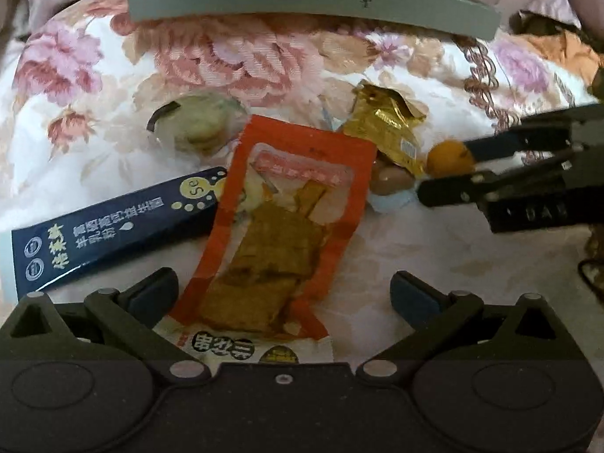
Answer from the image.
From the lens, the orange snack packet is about 18.2cm away.
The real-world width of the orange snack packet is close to 6.6cm.
